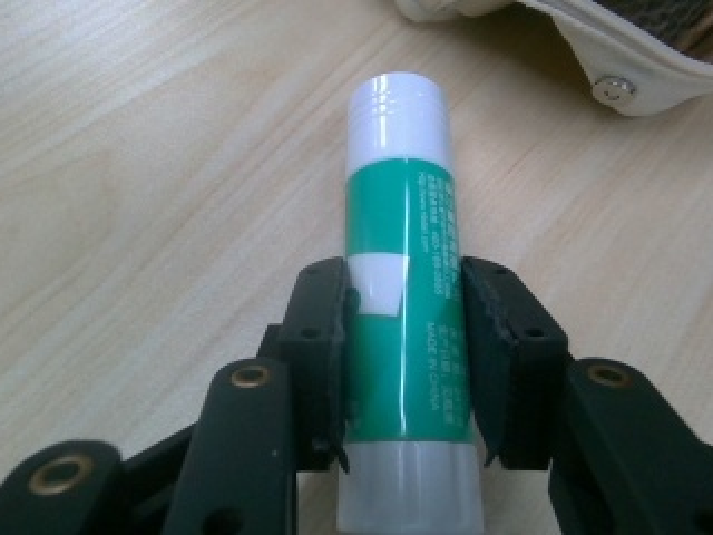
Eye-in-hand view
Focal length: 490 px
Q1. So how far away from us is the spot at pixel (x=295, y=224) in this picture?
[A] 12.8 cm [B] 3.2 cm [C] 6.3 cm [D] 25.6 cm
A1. [A] 12.8 cm

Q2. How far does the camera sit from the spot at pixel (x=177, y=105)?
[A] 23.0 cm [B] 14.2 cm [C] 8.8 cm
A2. [B] 14.2 cm

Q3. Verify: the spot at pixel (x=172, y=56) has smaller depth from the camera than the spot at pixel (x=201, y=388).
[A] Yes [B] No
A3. [B] No

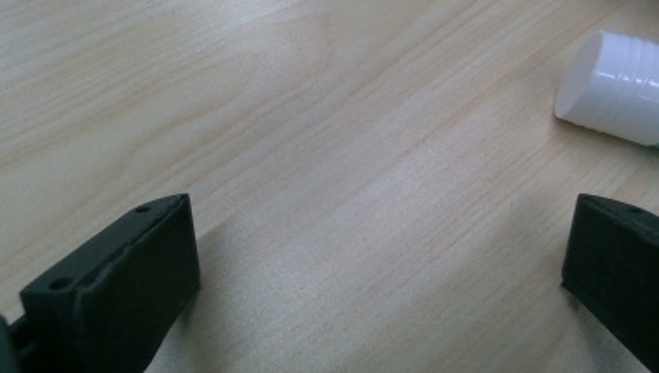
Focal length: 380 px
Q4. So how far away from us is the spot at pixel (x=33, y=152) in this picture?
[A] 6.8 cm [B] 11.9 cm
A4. [B] 11.9 cm

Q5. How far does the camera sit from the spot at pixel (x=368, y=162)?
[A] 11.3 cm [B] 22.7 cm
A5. [A] 11.3 cm

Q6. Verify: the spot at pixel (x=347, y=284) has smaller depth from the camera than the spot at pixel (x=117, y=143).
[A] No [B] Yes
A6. [B] Yes

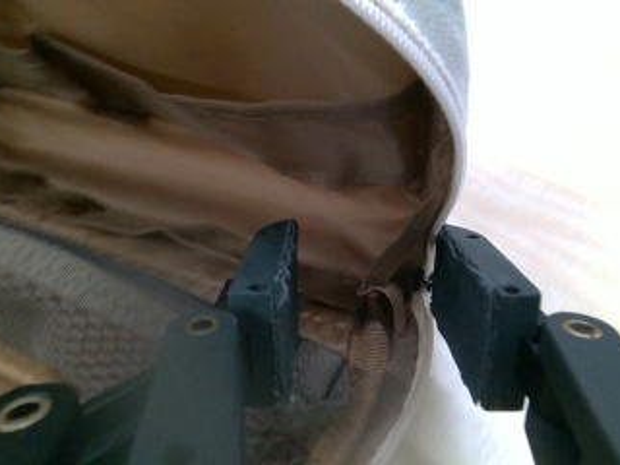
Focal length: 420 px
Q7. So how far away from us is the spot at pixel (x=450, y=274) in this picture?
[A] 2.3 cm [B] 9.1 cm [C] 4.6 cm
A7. [B] 9.1 cm

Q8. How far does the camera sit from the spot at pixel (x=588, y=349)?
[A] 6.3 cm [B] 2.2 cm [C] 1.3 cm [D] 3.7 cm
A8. [A] 6.3 cm

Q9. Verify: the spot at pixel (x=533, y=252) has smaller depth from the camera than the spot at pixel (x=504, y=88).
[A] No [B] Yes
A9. [B] Yes

